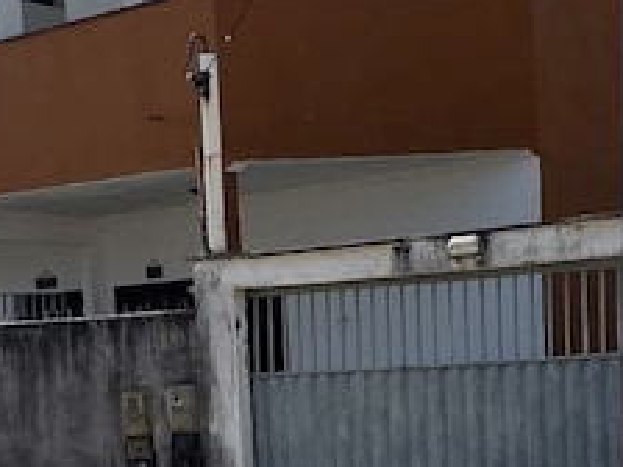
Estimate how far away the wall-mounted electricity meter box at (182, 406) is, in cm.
1135.2
